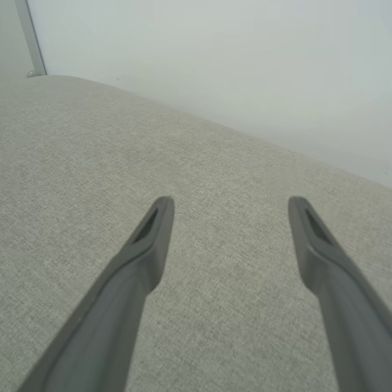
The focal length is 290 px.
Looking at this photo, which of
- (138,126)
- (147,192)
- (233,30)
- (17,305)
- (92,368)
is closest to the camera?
(92,368)

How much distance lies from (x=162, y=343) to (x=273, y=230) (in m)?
0.123

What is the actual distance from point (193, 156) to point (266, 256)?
158mm

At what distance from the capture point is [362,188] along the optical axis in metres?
0.305

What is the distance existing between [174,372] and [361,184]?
0.892 ft

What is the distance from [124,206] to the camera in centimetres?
26.1

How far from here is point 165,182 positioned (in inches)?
11.36

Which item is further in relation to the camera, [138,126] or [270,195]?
[138,126]

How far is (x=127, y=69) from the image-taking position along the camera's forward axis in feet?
2.301

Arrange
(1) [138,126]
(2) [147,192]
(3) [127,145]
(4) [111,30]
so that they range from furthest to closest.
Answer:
(4) [111,30], (1) [138,126], (3) [127,145], (2) [147,192]

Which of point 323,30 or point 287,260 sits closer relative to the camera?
point 287,260

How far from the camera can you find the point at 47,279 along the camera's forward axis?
0.206 meters

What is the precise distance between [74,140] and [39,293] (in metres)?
0.202

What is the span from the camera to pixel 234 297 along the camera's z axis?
0.194 m

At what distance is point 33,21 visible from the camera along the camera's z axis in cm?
84.0

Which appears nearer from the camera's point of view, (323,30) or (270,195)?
(270,195)

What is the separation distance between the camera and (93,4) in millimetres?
665

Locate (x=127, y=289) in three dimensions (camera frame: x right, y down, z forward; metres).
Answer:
(-0.017, 0.024, 0.076)

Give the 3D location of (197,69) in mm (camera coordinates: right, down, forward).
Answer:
(2, -256, 579)

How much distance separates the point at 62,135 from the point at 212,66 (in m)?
0.325

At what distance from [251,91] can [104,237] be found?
409 mm

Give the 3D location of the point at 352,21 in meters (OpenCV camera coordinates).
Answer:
(0.221, -0.249, 0.375)

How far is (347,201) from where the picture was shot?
278 mm
